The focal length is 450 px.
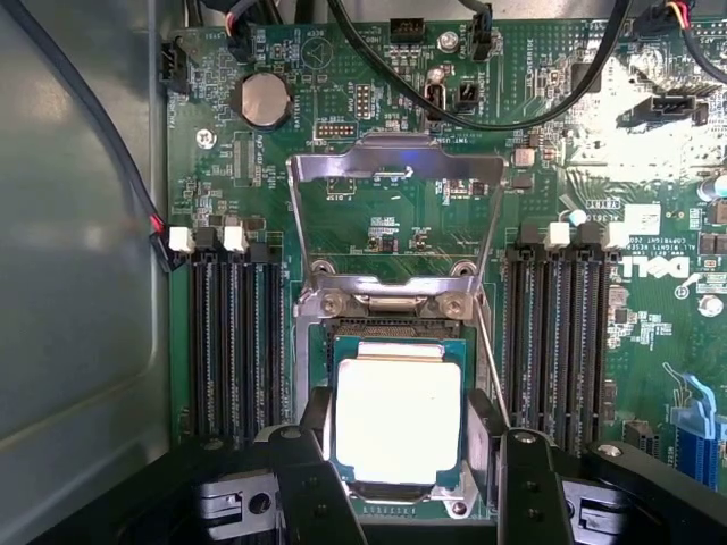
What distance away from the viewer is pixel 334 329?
174 mm

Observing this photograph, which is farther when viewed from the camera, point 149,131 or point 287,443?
point 149,131

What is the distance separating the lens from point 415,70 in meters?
0.171

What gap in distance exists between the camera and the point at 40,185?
4.61 inches

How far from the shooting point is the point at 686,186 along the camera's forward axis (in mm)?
167

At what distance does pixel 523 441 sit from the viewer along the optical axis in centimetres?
10.4

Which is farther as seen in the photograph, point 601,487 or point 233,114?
point 233,114

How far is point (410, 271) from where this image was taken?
0.574 ft

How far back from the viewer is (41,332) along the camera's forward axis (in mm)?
118

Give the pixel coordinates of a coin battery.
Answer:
(264,99)

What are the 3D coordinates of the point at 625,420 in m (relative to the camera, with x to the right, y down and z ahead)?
(0.102, 0.056, 0.173)

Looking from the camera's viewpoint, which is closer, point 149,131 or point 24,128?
point 24,128

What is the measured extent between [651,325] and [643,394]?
0.027 metres

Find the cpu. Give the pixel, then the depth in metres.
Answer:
(398, 396), 0.139 metres

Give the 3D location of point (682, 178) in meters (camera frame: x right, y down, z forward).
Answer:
(0.120, -0.037, 0.166)

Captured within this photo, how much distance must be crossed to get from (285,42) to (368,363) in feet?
0.419

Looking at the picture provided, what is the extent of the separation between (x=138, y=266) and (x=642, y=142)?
0.194 m

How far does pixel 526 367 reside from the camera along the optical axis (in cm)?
17.0

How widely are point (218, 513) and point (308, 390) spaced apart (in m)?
0.086
